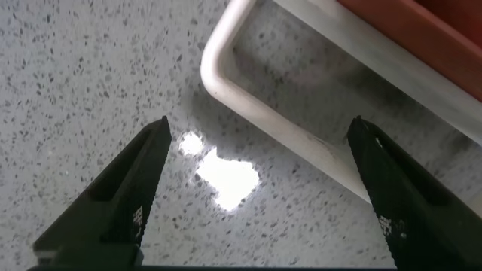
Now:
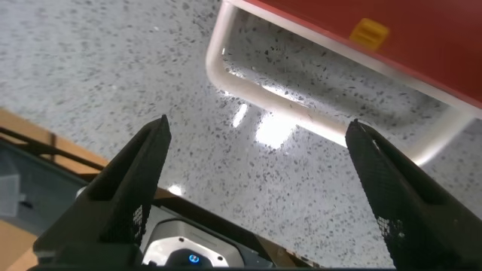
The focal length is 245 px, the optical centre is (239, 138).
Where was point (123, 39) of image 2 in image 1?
[30, 173]
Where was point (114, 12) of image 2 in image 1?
[25, 148]
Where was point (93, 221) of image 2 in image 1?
on the gripper
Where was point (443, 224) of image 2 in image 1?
on the gripper
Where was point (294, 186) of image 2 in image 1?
out of view
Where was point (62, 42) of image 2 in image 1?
out of view
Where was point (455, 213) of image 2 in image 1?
on the gripper
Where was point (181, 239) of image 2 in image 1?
out of view
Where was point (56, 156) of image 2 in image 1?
out of view
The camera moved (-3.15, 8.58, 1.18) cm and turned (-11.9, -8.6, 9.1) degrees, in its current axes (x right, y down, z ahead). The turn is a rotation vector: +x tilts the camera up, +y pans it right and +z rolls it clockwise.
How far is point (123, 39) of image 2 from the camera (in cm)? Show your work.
Match in image 1: (30, 173)
Lens distortion: small
With the camera's turn undone = (30, 173) rotated by (11.9, 8.6, -9.1) degrees = (93, 147)
Shift in y = 147 - 39 = 108 px
Pixels from centre = 147 - 138 = 9 px
Depth = (focal length × move down - pixels from centre × move ahead) / shift = (245 × 8.58 - 9 × 1.18) / 108 = (2102.1 - 10.62) / 108 = 2091.48 / 108 = 19.4 cm
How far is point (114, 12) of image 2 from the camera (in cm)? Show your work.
Match in image 1: (25, 148)
Lens distortion: small
With the camera's turn undone = (25, 148) rotated by (11.9, 8.6, -9.1) degrees = (83, 126)
Shift in y = 126 - 12 = 114 px
Pixels from centre = 126 - 138 = -12 px
Depth = (focal length × move down - pixels from centre × move ahead) / shift = (245 × 8.58 - (-12) × 1.18) / 114 = (2102.1 - (-14.16)) / 114 = 2116.26 / 114 = 18.6 cm
